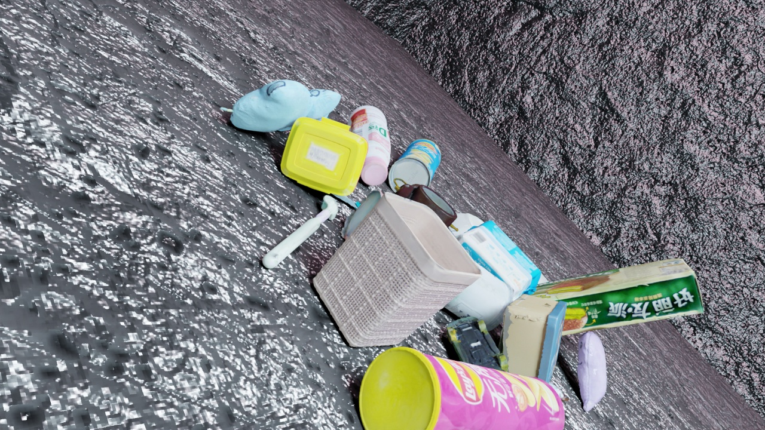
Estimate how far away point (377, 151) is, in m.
0.840
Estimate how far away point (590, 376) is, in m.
0.770
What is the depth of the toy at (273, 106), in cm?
65.5
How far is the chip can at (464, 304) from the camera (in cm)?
64.6
